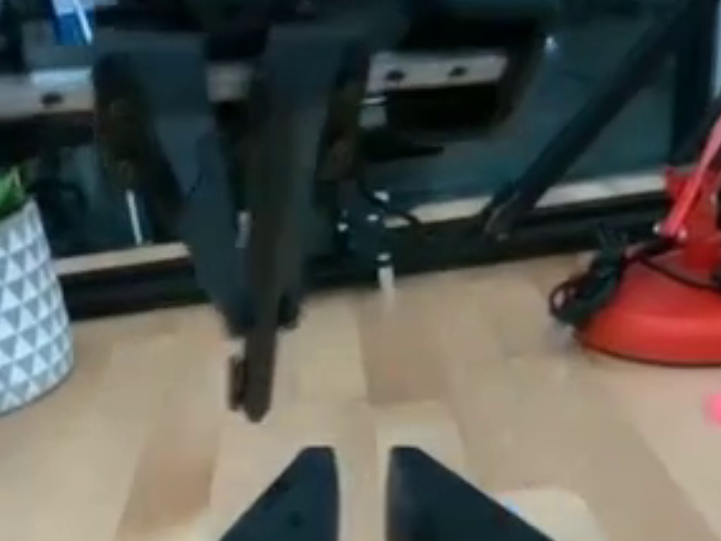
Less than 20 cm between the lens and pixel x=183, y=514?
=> No
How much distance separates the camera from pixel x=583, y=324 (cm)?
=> 54.1 cm
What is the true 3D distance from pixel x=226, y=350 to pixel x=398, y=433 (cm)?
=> 18.2 cm
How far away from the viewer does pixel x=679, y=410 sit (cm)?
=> 47.1 cm
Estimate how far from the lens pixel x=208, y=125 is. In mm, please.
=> 228 mm
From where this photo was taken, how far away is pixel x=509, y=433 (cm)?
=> 46.5 cm
